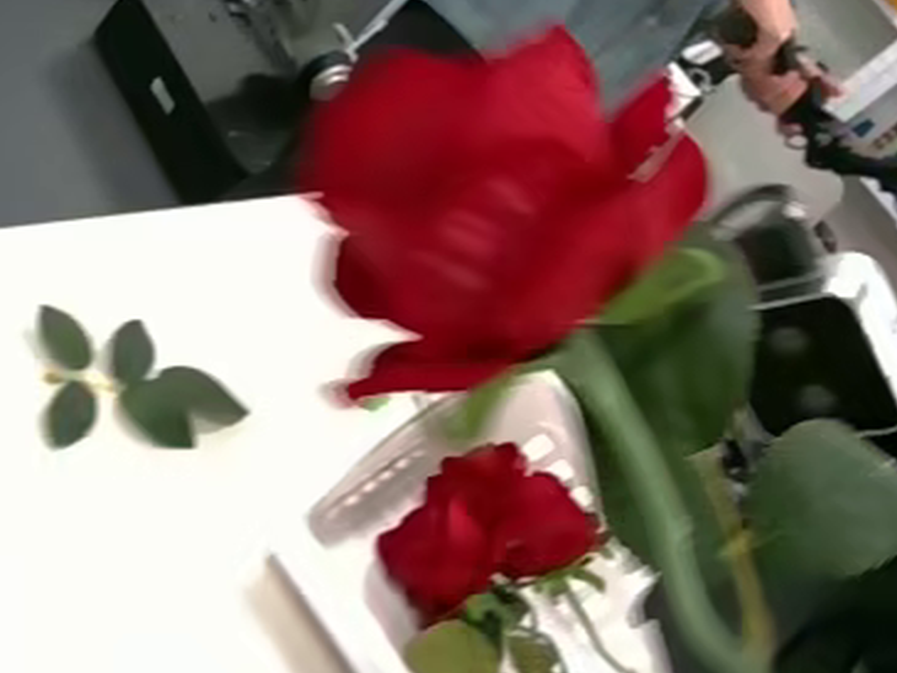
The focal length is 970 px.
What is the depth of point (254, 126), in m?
2.156
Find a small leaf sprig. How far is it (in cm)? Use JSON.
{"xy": [173, 406], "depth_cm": 60.3}
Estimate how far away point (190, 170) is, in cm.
209.3
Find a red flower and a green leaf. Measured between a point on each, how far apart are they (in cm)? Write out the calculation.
Red flower: pixel (480, 517), depth ≈ 63.1 cm
Green leaf: pixel (448, 659), depth ≈ 59.6 cm
Difference across the image ≈ 8.2 cm
Depth difference = 63.1 − 59.6 = 3.5 cm
Distance = √(difference across the image² + depth difference²) = √(8.2² + 3.5²) = 8.9 cm
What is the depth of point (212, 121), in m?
2.071
